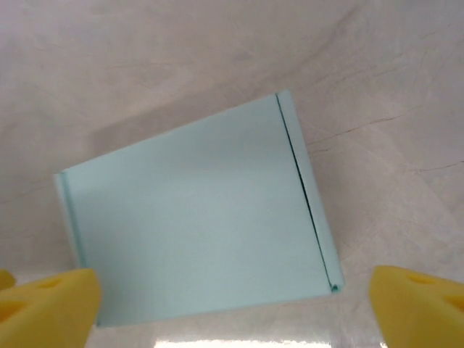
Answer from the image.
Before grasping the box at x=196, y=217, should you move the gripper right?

No

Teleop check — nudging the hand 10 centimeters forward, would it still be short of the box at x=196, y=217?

No

